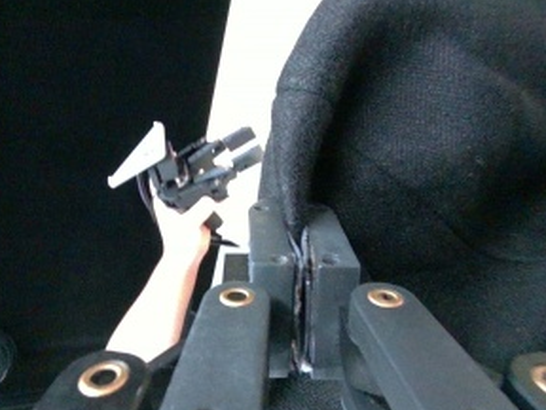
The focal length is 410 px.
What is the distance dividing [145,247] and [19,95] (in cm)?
60.6

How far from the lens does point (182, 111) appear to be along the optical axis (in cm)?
133.0

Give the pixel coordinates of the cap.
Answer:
[478, 149]

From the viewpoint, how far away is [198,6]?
4.115ft

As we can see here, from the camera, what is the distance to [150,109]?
1276 millimetres

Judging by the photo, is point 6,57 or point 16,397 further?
point 16,397

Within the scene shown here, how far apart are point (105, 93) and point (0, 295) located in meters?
0.696

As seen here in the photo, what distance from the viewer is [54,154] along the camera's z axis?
117.3cm

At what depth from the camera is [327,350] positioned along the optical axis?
0.086 m

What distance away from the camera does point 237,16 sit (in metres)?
0.670

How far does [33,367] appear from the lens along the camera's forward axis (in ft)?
4.371

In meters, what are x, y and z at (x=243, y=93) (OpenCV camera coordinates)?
(-0.047, -0.174, 0.643)

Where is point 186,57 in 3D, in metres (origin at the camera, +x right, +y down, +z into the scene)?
(-0.273, -0.464, 1.284)

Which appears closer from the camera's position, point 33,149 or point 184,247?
point 184,247

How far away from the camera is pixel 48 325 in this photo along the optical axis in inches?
51.94

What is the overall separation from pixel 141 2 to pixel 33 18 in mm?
295

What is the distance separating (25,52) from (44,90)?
10.5 centimetres

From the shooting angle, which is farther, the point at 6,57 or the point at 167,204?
the point at 6,57
